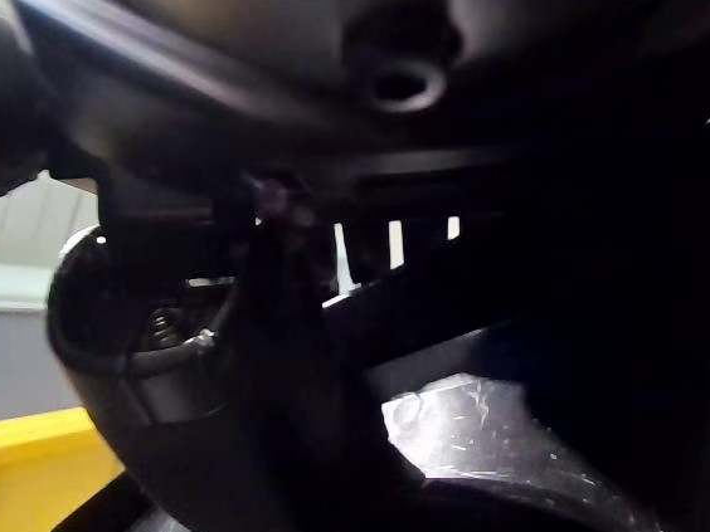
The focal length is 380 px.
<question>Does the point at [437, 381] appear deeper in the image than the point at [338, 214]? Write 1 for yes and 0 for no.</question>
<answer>1</answer>
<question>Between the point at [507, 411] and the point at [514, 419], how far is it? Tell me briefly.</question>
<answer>Roughly 2 millimeters in a straight line.</answer>
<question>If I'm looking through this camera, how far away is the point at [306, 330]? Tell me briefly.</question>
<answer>Somewhere near 60 millimeters.</answer>
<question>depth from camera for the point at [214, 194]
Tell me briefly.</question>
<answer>Around 53 millimeters.</answer>
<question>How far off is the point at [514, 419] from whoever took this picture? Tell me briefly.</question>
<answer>Maybe 70 millimeters.</answer>
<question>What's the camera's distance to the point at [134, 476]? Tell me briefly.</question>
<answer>It's roughly 55 millimeters from the lens.</answer>
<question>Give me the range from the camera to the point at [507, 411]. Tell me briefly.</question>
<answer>72 millimeters, roughly.</answer>
